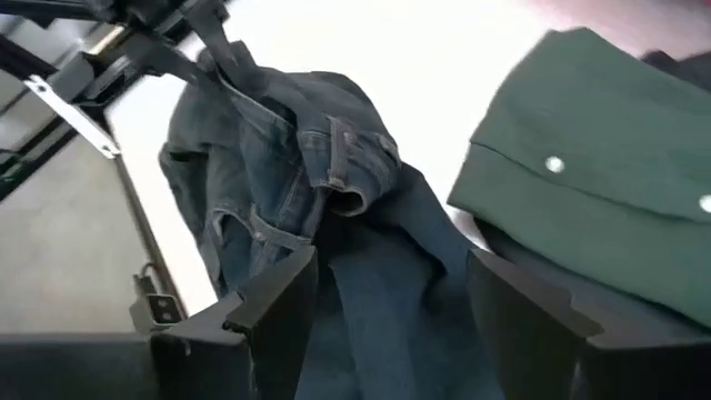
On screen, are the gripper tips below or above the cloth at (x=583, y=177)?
Below
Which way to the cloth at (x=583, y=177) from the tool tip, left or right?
Right
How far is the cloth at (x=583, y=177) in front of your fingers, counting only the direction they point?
17.3 cm
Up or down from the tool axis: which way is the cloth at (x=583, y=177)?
Down
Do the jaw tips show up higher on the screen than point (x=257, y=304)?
Yes
